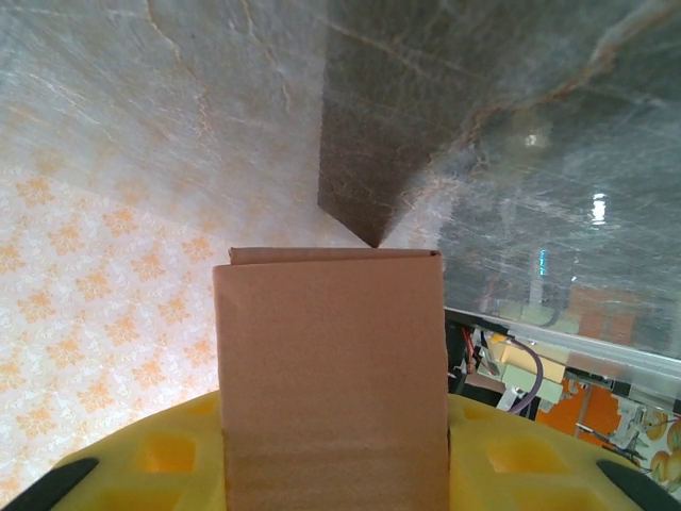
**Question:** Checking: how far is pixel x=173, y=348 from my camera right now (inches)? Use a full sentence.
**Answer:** The camera is separated from pixel x=173, y=348 by 30.3 inches.

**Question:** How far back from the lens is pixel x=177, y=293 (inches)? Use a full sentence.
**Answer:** Pixel x=177, y=293 has a depth from the camera of 30.4 inches.

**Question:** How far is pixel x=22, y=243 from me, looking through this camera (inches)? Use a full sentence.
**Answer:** From the viewpoint of this photo, pixel x=22, y=243 is 27.6 inches away.

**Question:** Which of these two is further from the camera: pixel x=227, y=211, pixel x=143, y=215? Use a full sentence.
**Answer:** Of pixel x=227, y=211 and pixel x=143, y=215, the camera is farther from pixel x=143, y=215.

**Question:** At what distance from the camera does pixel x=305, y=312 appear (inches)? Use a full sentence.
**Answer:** From the viewpoint of this photo, pixel x=305, y=312 is 2.8 inches away.

